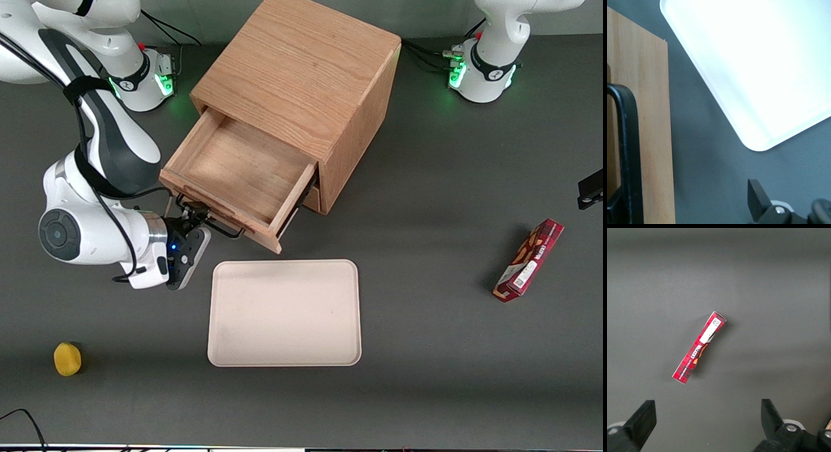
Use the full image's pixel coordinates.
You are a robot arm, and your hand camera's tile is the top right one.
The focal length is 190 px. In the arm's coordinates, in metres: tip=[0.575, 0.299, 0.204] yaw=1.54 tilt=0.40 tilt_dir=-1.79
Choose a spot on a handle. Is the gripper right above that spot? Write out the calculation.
Handle: pixel (627, 146)
Going straight down, the gripper lands at: (743, 138)
Offset right in the image ≈ -0.017 m
Offset up in the image ≈ 0.038 m, after correcting for the viewing angle (in raw pixels, the point is below the landing spot)
Image right, in the arm's axes = (cos(yaw), sin(yaw)) = (cos(1.54), sin(1.54)) = (0.031, 1.000)
Image up, in the arm's axes = (-sin(yaw), cos(yaw)) = (-1.000, 0.031)
Move = offset right × image right + offset up × image up = -0.017 × (0.031, 1.000) + 0.038 × (-1.000, 0.031) = (-0.039, -0.016) m
Target = tip + move = (0.575, 0.299) + (-0.039, -0.016) = (0.536, 0.283) m
Length of the move = √((-0.039)² + (-0.016)²) = 0.042 m
Lined up (within 0.02 m)? 0.042 ≥ 0.02, so no
